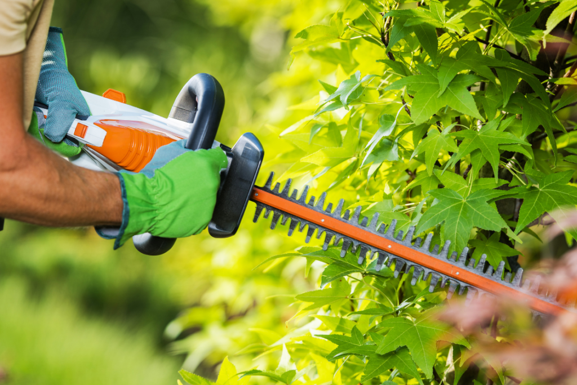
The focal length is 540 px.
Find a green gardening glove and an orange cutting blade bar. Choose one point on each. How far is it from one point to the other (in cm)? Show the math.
Green gardening glove: at (169, 194), depth ≈ 62.4 cm
Orange cutting blade bar: at (403, 251), depth ≈ 67.3 cm
Difference across the image ≈ 29.1 cm
Depth difference = 67.3 − 62.4 = 4.9 cm
Distance = √(difference across the image² + depth difference²) = √(29.1² + 4.9²) = 29.5 cm
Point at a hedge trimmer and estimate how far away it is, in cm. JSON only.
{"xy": [238, 187], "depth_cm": 68.1}
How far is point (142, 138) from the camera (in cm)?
70.3
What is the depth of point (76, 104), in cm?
70.4
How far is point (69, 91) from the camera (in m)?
0.70
